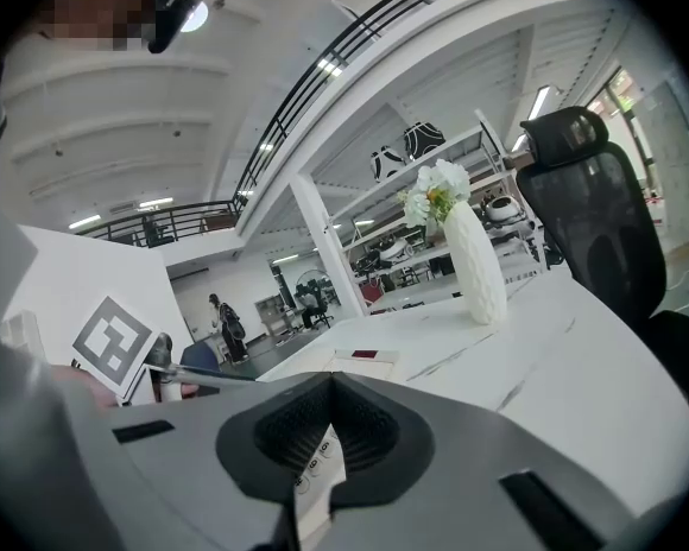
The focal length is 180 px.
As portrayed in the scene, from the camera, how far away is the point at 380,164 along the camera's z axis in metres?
1.708

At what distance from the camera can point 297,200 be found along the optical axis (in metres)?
2.300

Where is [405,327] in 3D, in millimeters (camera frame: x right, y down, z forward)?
(147, 123, 406)

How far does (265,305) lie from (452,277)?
478.4cm

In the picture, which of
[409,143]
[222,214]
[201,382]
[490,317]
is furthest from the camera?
[222,214]

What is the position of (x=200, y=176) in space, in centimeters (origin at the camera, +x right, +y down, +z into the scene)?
(-511.7, -366.2, 484.0)

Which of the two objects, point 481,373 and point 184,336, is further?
point 184,336

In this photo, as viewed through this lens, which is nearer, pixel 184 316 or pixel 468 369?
pixel 468 369

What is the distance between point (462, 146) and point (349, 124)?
1.158 meters

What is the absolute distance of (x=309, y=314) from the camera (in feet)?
15.213

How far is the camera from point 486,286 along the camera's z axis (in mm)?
235

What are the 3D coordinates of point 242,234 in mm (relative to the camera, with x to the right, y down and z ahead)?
(-2324, -967, 3702)

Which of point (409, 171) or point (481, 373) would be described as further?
point (409, 171)

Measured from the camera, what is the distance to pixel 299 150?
2.006 meters

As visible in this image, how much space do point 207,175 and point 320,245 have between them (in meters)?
5.474

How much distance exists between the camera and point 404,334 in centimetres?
37.0

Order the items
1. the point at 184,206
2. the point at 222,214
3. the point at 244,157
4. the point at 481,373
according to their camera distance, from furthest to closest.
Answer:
the point at 244,157 → the point at 222,214 → the point at 184,206 → the point at 481,373

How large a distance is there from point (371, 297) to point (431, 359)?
233.1cm

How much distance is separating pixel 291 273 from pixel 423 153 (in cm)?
575.2

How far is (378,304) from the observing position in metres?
2.322

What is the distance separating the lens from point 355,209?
221.8 cm

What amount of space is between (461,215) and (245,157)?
7.604 m

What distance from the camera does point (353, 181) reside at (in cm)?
363.7
